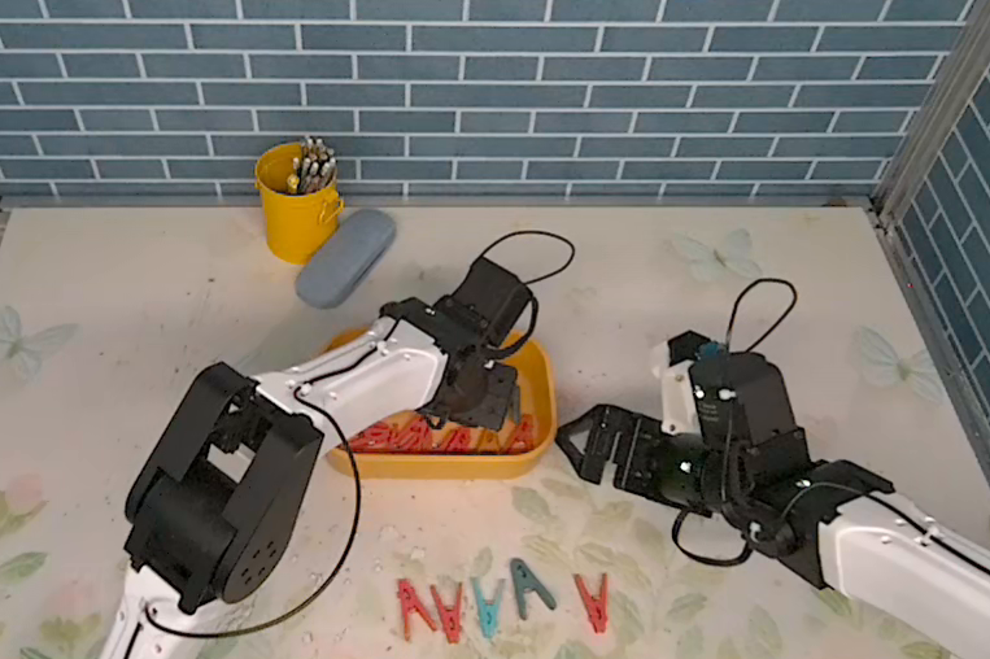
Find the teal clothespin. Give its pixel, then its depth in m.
(526, 583), 0.907 m
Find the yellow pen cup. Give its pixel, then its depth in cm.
(302, 205), 109.5 cm
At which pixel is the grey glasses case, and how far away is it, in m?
(341, 265), 1.138 m
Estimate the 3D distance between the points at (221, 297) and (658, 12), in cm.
59.5
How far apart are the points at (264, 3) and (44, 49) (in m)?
0.263
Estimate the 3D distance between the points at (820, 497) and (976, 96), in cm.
71.0
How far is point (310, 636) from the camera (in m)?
0.879
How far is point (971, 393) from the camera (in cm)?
111.1
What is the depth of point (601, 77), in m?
1.115
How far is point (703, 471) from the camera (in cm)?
73.8
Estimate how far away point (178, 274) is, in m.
1.170
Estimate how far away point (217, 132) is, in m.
1.187
